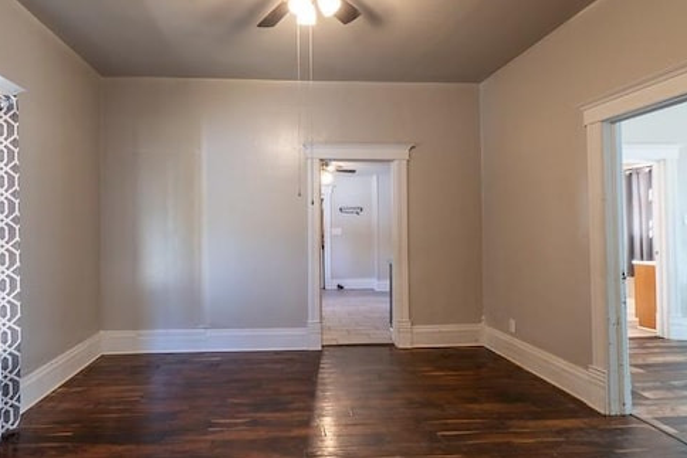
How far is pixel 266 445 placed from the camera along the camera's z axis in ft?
8.16

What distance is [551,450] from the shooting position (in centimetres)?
258

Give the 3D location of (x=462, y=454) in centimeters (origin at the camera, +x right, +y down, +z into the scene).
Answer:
(65, 126, 248)

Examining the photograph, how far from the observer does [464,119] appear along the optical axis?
480 cm

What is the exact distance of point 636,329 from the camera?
5.64 metres

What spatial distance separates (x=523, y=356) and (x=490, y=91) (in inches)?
104

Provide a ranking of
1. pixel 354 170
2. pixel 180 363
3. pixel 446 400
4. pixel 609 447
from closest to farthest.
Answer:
pixel 609 447, pixel 446 400, pixel 180 363, pixel 354 170

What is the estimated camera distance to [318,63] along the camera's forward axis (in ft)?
13.1

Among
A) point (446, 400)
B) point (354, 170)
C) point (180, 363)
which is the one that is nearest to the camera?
point (446, 400)

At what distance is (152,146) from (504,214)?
3620 millimetres

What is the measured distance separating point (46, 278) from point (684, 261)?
6488mm

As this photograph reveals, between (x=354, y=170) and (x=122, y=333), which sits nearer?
(x=122, y=333)

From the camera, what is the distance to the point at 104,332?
13.6 ft

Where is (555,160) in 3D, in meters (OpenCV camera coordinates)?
(1.68, -0.55, 3.60)

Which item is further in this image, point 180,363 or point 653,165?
point 653,165

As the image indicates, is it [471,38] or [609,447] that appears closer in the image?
[609,447]

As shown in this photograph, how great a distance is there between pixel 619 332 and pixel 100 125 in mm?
4793

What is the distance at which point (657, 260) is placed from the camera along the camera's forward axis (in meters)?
5.35

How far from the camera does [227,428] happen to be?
8.78 feet

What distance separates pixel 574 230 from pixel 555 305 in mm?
650

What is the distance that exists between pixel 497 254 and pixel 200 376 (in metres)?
3.11

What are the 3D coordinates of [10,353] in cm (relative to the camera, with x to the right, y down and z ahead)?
(-204, 76, 244)

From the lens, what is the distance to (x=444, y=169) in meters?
4.77
